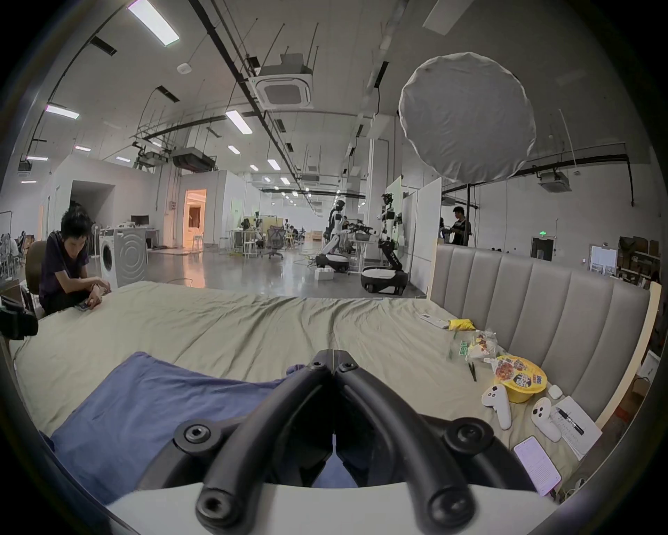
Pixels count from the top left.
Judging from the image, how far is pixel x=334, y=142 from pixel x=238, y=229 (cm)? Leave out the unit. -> 466
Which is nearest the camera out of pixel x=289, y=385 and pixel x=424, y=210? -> pixel x=289, y=385
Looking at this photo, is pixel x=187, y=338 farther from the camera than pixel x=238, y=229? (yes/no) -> No.
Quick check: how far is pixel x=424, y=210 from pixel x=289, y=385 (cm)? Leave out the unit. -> 339
